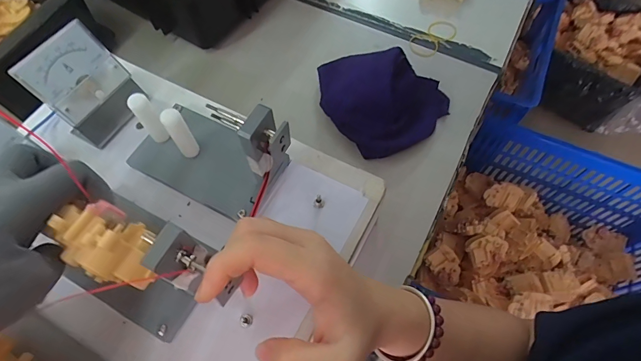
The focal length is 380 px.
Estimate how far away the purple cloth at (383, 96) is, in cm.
41.5
